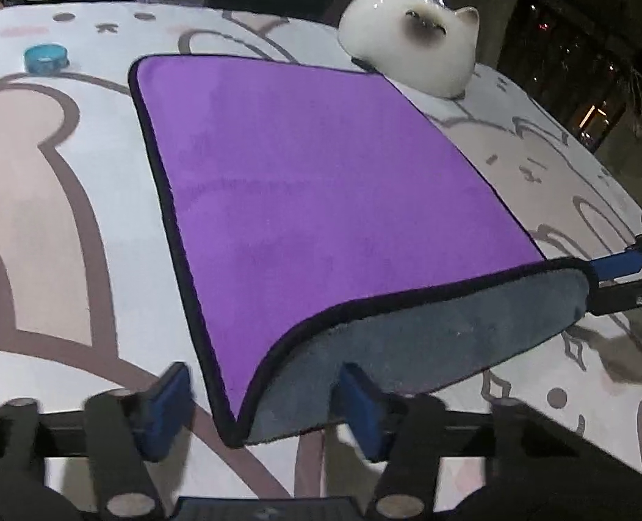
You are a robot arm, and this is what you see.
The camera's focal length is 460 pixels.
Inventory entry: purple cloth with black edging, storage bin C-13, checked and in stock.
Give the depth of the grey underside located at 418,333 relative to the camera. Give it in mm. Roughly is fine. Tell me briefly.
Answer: Close to 203 millimetres.
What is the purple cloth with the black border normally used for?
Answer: It looks like a cleaning cloth or towel, normally used for wiping or drying things.
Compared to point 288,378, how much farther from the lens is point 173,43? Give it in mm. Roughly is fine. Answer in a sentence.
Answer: My estimate is 223 millimetres.
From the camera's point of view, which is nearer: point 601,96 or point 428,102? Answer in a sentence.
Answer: Point 428,102 sits closer.
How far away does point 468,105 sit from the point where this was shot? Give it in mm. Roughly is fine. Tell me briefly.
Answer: Approximately 558 millimetres.
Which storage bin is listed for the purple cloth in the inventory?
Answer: The purple cloth is listed in storage bin C-13.
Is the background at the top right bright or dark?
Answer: Mostly dark
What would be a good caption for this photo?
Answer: A robot gripper reaches towards a cloth with a folded-over corner on a cartoon-print cover.
